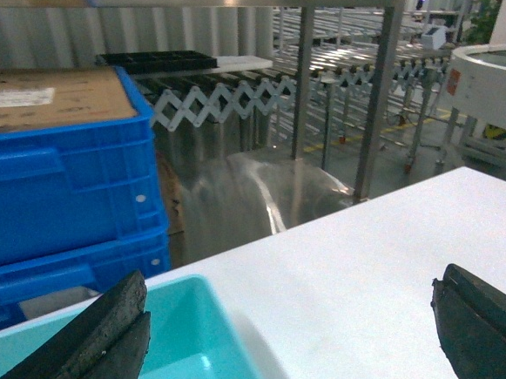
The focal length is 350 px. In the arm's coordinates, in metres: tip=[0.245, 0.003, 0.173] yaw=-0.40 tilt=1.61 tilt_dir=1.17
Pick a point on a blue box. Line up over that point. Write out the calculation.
Blue box: pixel (60, 189)
Where the gripper would land: below the picture
Offset right in the picture ≈ -0.242 m
Offset up in the picture ≈ 0.296 m
Picture right, in the arm's axes = (cos(yaw), sin(yaw)) = (cos(-0.40), sin(-0.40)) = (0.921, -0.389)
Picture up, in the arm's axes = (-sin(yaw), cos(yaw)) = (0.389, 0.921)
Move = offset right * picture right + offset up * picture up = -0.242 * (0.921, -0.389) + 0.296 * (0.389, 0.921) = (-0.108, 0.367) m
Target = tip + move = (0.245, 0.003) + (-0.108, 0.367) = (0.137, 0.370) m
Distance to move = sqrt((-0.108)^2 + 0.367^2) = 0.383 m
Lined up before the move (within 0.02 m)? 0.383 >= 0.02, so no
